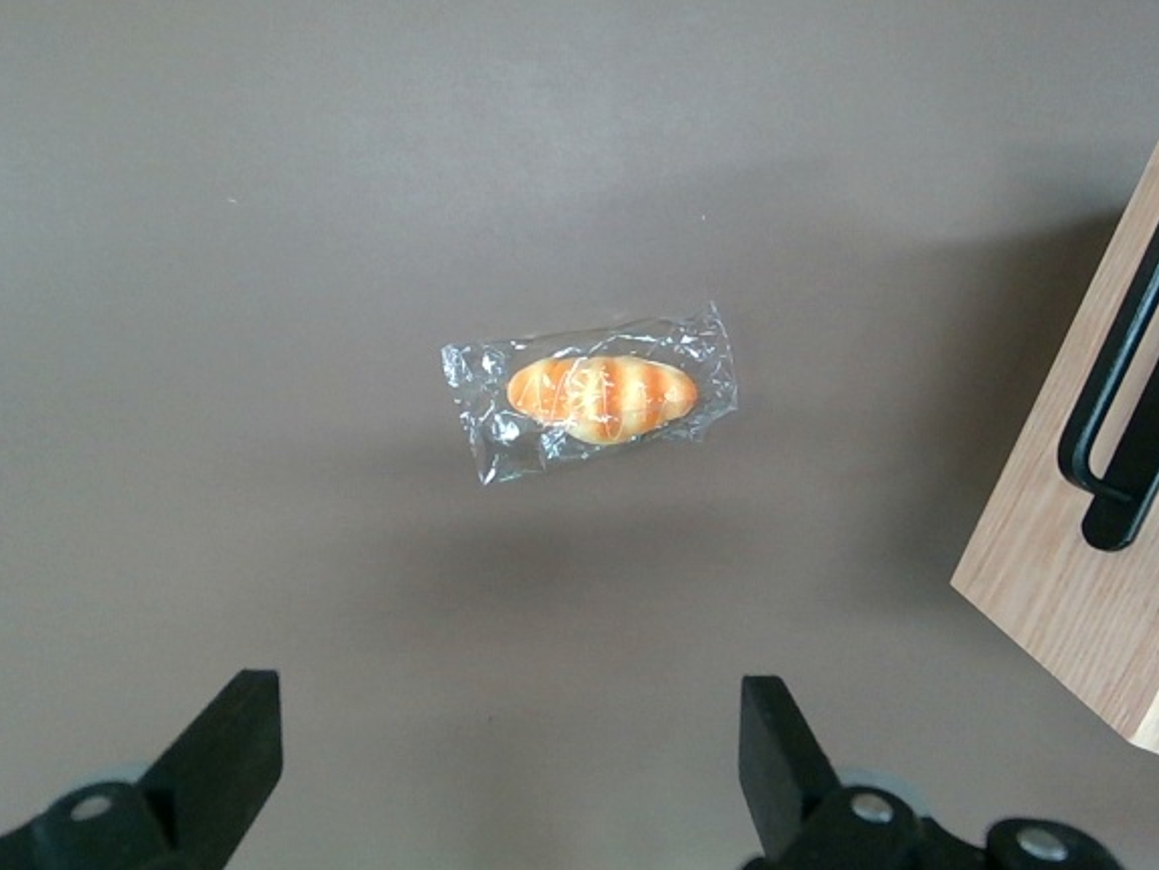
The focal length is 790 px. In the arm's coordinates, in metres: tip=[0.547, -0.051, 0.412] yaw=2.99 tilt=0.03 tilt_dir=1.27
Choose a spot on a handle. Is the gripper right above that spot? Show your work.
Handle: at (1129, 485)
Going straight down, the gripper lands at: (545, 356)
Gap right in the image ≈ 0.255 m
Gap up in the image ≈ -0.022 m
Image right, in the arm's axes = (cos(yaw), sin(yaw)) = (cos(2.99), sin(2.99)) = (-0.989, 0.151)
Image up, in the arm's axes = (-sin(yaw), cos(yaw)) = (-0.151, -0.989)
Move = gap right × image right + gap up × image up = 0.255 × (-0.989, 0.151) + (-0.022) × (-0.151, -0.989) = (-0.249, 0.060) m
Goal = tip + move = (0.547, -0.051) + (-0.249, 0.060) = (0.298, 0.009) m
Distance to move = √((-0.249)² + 0.060²) = 0.256 m
Lined up (within 0.02 m)? 0.256 ≥ 0.02, so no
